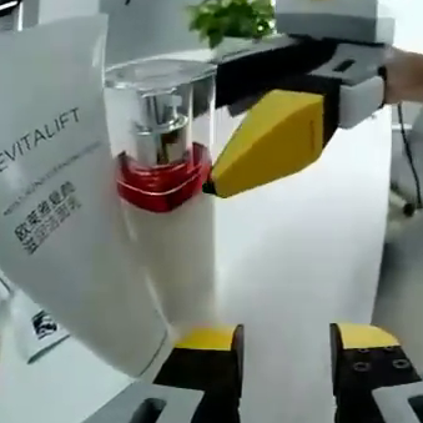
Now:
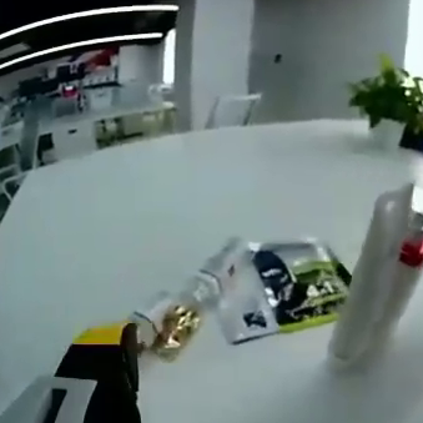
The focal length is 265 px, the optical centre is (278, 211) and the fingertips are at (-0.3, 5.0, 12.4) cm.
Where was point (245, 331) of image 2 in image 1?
[37, 341]
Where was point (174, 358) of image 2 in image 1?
out of view
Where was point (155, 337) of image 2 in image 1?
out of view
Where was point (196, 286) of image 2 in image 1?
out of view
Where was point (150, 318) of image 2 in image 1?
out of view
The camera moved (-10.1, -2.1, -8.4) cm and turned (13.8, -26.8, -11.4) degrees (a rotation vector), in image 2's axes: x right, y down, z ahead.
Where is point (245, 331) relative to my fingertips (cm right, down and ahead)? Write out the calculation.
Same point in image 1: (37, 341)
Lens distortion: too large to triangulate
Depth by eye ≈ 25.5 cm
Right of the camera ≈ -3.4 cm
Down from the camera ≈ 12.5 cm
Offset = (right, down, depth) - fingertips = (-3.4, 12.5, 25.5) - (-0.3, 5.0, 12.4) = (-3.1, 7.5, 13.1) cm
Between the fingers? no
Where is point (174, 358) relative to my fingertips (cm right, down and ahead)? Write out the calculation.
Same point in image 1: out of view, so can't triangulate
Depth by eye ≈ 21.6 cm
Right of the camera ≈ -10.2 cm
Down from the camera ≈ 14.4 cm
Offset = (right, down, depth) - fingertips = (-10.2, 14.4, 21.6) - (-0.3, 5.0, 12.4) = (-9.9, 9.4, 9.2) cm
Between the fingers? no
